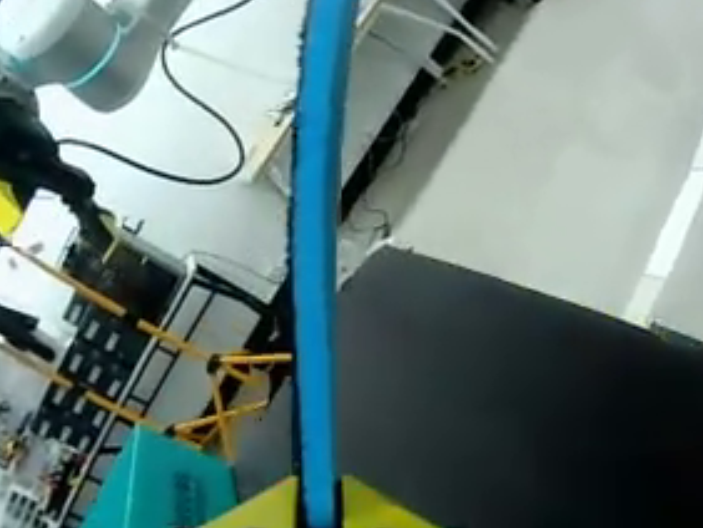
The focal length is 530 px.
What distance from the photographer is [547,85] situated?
214.3cm

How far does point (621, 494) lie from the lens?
0.248 metres

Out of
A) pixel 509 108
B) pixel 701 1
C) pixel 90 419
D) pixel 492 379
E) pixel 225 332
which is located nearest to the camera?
pixel 492 379

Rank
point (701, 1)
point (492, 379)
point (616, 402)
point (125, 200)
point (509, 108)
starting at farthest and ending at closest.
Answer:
point (125, 200) → point (509, 108) → point (701, 1) → point (492, 379) → point (616, 402)

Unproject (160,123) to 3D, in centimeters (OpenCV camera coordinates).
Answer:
(-109.1, -83.2, 283.8)

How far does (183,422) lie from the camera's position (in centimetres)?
315.8

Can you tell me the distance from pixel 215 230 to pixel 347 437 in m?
2.684

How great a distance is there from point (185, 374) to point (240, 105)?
1689 millimetres

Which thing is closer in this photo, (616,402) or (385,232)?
(616,402)

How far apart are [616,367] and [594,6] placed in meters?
2.438

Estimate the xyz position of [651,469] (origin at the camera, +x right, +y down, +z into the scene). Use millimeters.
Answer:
(169, 110, 241)

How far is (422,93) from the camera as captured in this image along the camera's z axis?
336.2cm

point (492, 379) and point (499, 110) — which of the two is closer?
point (492, 379)

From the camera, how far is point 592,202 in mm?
1550

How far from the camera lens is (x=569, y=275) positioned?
148.2 centimetres

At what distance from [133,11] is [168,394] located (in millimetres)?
2942

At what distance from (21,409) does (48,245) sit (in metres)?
1.127

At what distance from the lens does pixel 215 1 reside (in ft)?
9.273

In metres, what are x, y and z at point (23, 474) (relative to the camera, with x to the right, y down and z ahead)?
(-2.236, 1.429, 2.880)

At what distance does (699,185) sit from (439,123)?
6.103 ft

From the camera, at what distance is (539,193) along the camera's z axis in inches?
71.70

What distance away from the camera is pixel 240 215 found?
309.2 cm

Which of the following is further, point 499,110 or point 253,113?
point 253,113
